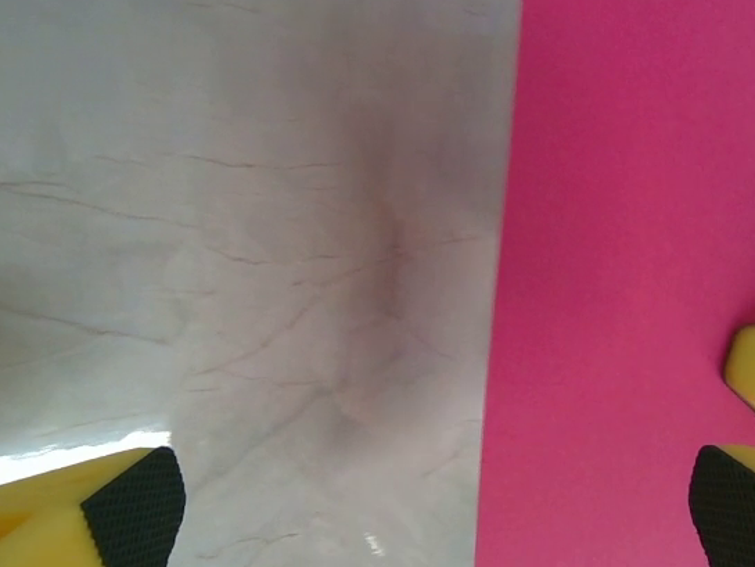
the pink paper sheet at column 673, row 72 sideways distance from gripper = 2.2 inches to the right
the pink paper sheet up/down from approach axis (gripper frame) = 2.3 inches up
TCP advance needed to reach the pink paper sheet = 2.6 inches
